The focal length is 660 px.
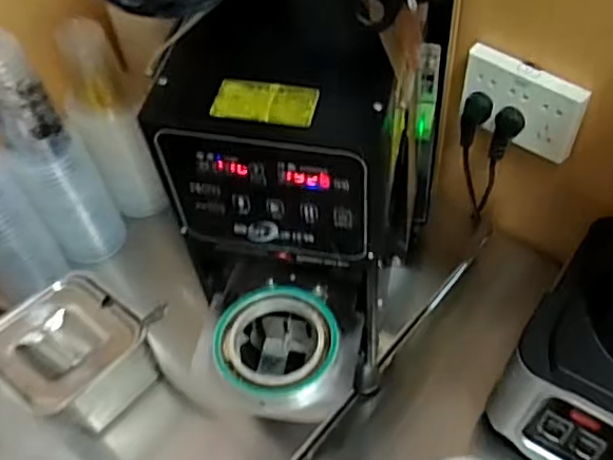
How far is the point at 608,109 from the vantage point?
0.696 m

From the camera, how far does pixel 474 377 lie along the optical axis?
1083 mm

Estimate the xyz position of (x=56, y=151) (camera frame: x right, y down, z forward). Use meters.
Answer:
(-0.279, -0.085, 0.806)

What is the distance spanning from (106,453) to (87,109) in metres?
0.424

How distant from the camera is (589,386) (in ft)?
1.912

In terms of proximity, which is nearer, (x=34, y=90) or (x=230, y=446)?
(x=34, y=90)

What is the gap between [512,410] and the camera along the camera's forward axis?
0.671m

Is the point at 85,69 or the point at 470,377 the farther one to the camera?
the point at 470,377

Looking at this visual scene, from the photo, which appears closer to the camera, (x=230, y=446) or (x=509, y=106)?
(x=509, y=106)

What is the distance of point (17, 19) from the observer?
2.590ft

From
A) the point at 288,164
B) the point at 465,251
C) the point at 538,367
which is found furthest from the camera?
the point at 465,251

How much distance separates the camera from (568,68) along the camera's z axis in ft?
2.344

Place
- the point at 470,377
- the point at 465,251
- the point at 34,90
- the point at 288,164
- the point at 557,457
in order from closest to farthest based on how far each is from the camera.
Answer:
the point at 288,164 < the point at 557,457 < the point at 34,90 < the point at 465,251 < the point at 470,377

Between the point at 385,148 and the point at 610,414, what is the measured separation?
32.5 centimetres

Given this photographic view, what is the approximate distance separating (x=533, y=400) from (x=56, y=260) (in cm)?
63.4

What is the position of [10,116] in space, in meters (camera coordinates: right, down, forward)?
(-0.303, -0.114, 0.747)

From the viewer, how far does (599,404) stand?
58.0 cm

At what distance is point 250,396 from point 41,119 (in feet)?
1.266

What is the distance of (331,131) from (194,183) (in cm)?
11.9

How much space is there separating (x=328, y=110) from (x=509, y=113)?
12.70 inches

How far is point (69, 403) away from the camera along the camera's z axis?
692mm

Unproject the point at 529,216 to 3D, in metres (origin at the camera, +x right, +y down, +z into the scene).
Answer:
(0.301, -0.017, 0.858)

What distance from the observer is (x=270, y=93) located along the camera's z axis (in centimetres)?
51.4
